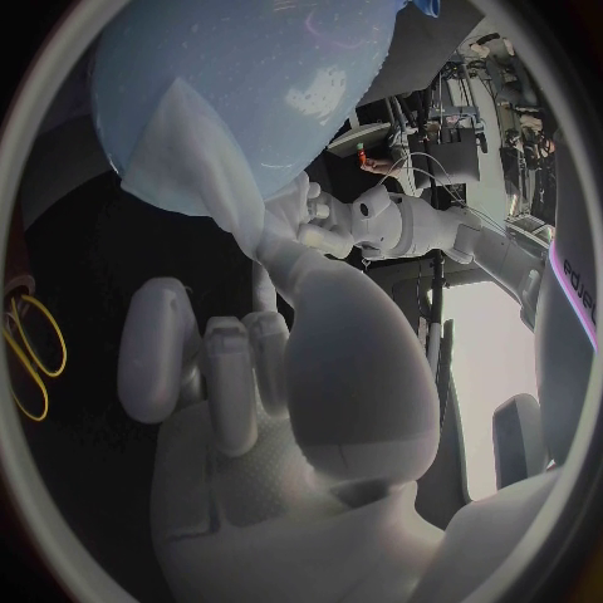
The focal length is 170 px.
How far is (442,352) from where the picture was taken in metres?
0.43

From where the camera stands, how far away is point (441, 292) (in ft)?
1.67

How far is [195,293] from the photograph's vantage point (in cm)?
55.5

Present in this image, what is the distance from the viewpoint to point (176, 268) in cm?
48.9

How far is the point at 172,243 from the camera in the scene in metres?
0.47

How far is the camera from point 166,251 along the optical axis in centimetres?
45.5

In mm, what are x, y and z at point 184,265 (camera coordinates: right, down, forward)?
(-402, -101, 516)

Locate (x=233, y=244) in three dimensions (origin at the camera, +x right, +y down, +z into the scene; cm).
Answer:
(-28.9, -20.6, 71.4)

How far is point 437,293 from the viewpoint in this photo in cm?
51.7

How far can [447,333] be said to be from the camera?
1.412 feet

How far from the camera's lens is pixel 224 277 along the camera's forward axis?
674 millimetres
